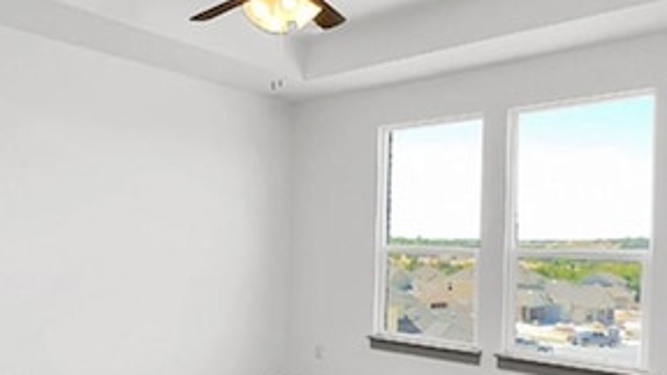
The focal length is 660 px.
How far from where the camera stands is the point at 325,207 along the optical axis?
555cm

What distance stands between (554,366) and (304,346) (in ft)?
6.70

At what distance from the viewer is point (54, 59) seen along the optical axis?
3.93m

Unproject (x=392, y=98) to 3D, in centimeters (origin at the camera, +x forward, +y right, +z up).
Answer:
(521, 40, 65)

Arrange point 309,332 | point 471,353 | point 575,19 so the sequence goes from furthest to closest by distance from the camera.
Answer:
1. point 309,332
2. point 471,353
3. point 575,19

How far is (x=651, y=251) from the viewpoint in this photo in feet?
13.4

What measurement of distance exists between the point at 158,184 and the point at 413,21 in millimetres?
1992

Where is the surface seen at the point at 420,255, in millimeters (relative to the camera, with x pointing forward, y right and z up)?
(5069, 610, -519)

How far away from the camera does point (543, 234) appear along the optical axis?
4.53 meters

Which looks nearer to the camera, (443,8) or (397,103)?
(443,8)

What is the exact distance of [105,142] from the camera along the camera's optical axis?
4.23m

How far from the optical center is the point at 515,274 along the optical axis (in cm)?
460

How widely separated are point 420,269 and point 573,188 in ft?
3.94

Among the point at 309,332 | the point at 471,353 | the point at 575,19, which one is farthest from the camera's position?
the point at 309,332

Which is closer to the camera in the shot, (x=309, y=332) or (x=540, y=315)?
(x=540, y=315)

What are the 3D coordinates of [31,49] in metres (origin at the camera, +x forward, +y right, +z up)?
(3.80, -1.80, 0.82)

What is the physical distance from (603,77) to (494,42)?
2.21ft

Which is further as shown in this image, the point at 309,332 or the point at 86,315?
the point at 309,332

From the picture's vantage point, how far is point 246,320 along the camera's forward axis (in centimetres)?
527

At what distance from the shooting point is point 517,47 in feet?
14.2

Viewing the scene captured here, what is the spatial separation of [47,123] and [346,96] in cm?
244

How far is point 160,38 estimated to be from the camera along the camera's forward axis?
3.94 metres

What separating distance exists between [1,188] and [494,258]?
3.18 metres
